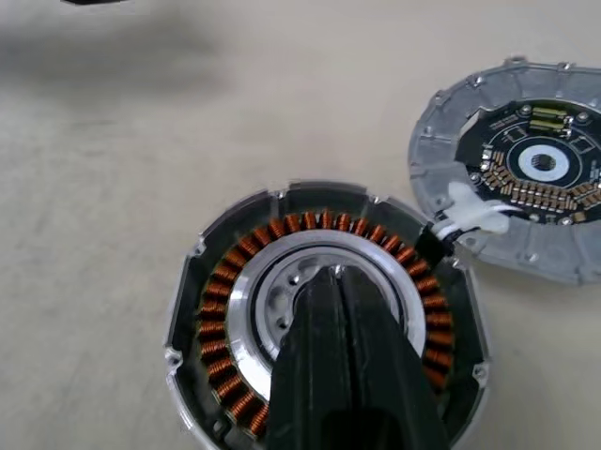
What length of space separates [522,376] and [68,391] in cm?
14.8

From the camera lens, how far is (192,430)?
0.09 metres

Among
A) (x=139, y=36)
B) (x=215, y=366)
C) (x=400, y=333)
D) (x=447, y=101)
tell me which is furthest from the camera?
(x=139, y=36)

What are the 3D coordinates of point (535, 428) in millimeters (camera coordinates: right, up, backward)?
(73, -62, -113)

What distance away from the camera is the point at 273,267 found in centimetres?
11.2

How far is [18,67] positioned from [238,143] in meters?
0.14

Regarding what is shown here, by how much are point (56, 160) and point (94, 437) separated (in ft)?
0.40

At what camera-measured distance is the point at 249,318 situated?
104 millimetres

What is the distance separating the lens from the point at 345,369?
0.06 metres

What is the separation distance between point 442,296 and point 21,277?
151mm

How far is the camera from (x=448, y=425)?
0.10 m

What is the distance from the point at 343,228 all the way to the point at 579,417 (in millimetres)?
93

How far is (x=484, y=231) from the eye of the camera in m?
0.12

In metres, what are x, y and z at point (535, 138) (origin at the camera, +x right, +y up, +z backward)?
(0.088, 0.032, -0.136)

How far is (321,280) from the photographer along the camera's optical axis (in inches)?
3.51

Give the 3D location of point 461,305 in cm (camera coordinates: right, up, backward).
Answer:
(5.0, -2.4, -11.2)

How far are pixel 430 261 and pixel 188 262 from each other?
0.256ft

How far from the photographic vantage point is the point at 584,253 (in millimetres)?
109

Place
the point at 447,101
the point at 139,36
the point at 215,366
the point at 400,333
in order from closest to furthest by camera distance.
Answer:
the point at 400,333 < the point at 215,366 < the point at 447,101 < the point at 139,36

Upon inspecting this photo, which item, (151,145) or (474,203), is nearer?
(474,203)

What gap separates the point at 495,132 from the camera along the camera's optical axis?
0.458 ft

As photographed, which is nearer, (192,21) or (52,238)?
(52,238)
